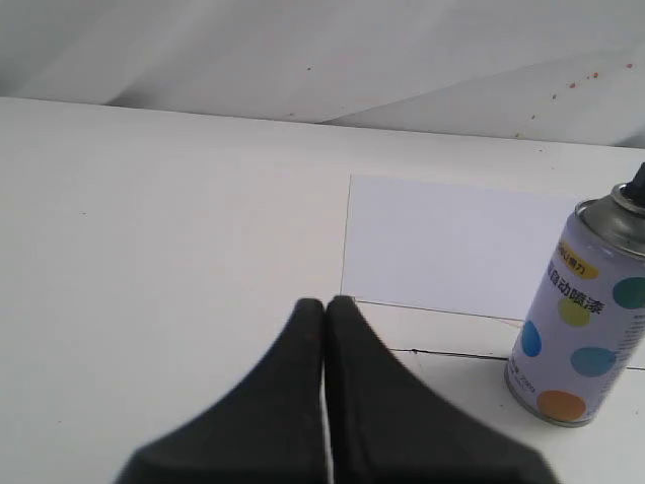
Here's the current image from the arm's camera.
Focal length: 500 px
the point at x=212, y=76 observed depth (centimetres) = 64.1
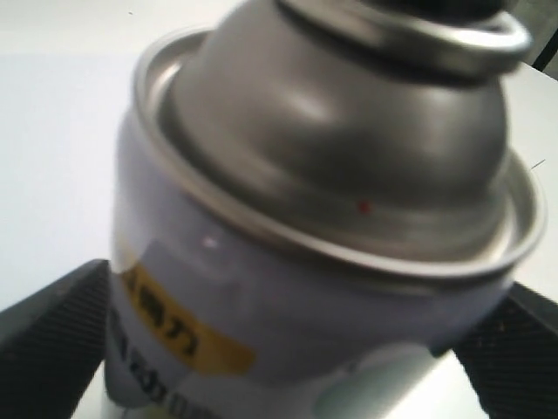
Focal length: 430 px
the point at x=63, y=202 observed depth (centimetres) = 20.4
